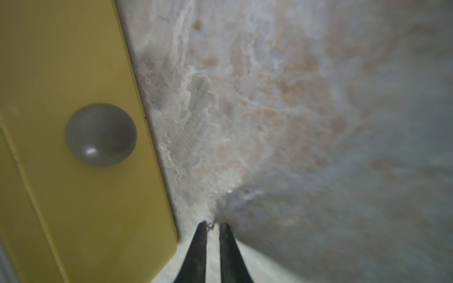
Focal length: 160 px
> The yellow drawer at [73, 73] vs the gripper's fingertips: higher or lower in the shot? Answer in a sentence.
In the shot, the yellow drawer at [73, 73] appears higher than the gripper's fingertips.
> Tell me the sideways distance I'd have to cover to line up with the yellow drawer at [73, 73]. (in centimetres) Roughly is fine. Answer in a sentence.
My estimate is 7 cm left.
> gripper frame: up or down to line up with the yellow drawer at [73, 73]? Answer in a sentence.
Shift up.
